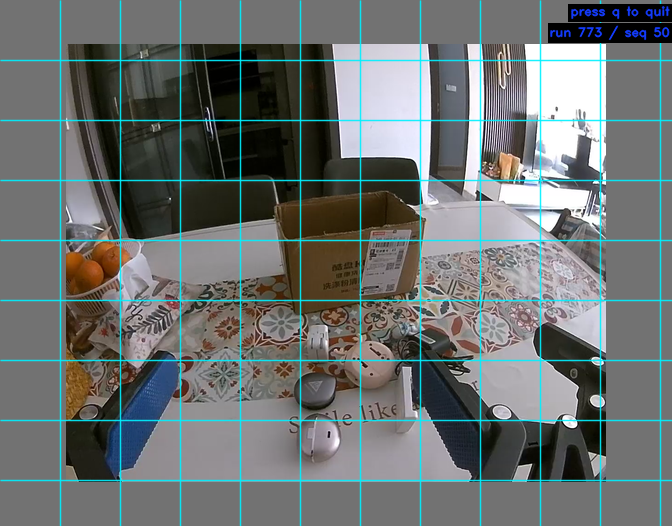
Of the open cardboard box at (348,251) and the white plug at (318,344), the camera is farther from the open cardboard box.
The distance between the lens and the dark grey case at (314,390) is 0.34 m.
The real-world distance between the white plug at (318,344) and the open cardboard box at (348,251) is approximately 0.15 m.
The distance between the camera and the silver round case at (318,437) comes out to 0.28 m.
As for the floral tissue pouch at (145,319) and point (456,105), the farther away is point (456,105).
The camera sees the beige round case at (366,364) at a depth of 0.37 m.
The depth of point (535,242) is 0.71 m.
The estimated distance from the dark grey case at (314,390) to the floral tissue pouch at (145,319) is 0.31 m.
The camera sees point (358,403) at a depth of 0.35 m.
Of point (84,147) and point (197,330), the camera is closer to point (197,330).
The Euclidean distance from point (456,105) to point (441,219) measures 3.50 m.
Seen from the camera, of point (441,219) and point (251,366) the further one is point (441,219).
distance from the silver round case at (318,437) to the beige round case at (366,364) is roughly 0.12 m
